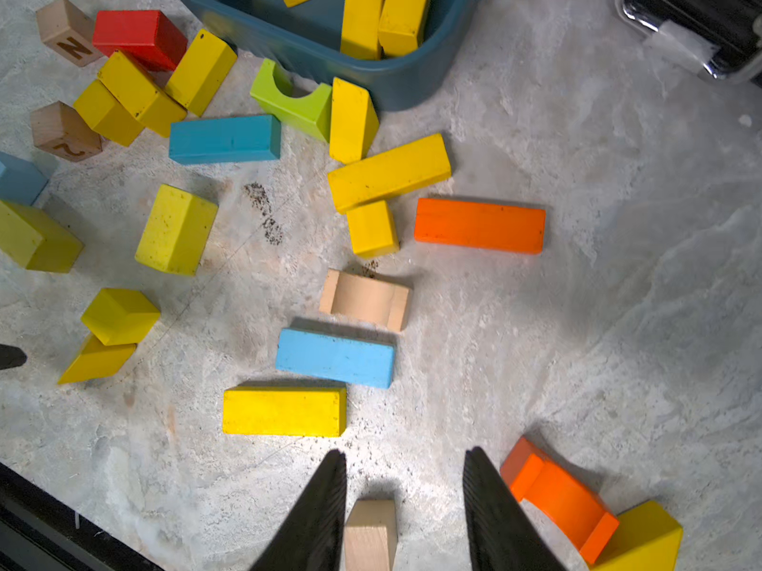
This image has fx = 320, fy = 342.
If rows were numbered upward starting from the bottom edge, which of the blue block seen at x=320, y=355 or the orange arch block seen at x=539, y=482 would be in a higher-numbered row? The blue block.
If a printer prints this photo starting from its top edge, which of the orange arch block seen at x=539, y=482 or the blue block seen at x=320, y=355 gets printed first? The blue block.
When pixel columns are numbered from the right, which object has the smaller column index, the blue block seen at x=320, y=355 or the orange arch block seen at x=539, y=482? The orange arch block.
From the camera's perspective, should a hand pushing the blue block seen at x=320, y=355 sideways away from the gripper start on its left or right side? Right.
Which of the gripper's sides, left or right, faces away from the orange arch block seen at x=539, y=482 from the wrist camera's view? Left.
